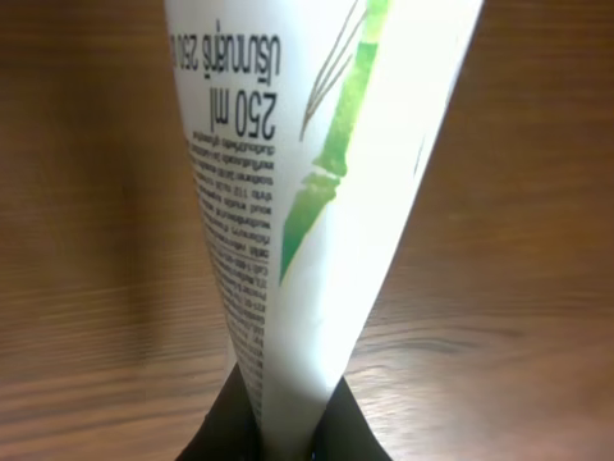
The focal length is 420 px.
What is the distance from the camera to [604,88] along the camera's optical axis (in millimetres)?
275

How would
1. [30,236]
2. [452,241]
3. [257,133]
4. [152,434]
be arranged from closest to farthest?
[257,133] → [30,236] → [152,434] → [452,241]

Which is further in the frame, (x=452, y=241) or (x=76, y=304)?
(x=452, y=241)

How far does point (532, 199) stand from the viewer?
0.868 feet

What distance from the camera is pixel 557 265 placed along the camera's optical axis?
27.6cm

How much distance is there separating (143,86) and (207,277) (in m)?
0.09

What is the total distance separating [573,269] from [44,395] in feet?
1.03

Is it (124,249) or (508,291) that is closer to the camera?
(124,249)

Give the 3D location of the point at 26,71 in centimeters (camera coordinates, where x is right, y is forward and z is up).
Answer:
(-11.9, 16.7, 6.7)

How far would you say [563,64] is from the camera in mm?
262

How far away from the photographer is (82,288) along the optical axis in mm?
182

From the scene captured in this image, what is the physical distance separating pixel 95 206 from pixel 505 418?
0.906 feet

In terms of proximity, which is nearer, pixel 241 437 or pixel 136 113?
pixel 241 437

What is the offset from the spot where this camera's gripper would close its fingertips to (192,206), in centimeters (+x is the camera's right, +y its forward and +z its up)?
(-4.9, 10.1, 4.6)

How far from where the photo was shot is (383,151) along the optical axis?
53 mm

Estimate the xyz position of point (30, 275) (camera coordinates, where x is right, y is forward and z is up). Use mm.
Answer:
(-122, 175, -20)

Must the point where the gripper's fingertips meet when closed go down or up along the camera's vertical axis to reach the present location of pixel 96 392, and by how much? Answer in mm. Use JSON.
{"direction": "down", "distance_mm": 42}

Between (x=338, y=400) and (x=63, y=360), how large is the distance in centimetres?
16.4

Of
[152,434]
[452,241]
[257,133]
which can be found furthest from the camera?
[452,241]

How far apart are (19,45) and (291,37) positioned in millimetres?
178

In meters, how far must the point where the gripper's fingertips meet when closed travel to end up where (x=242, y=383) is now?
0.02

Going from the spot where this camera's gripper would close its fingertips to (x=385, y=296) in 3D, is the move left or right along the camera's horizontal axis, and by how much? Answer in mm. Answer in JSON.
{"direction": "right", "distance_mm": 50}

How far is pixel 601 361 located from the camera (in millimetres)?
299

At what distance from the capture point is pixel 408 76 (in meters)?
0.05

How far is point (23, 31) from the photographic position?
0.542 ft

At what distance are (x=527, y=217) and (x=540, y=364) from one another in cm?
9.9

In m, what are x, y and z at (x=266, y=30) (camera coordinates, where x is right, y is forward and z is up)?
(-0.005, 0.046, 0.022)
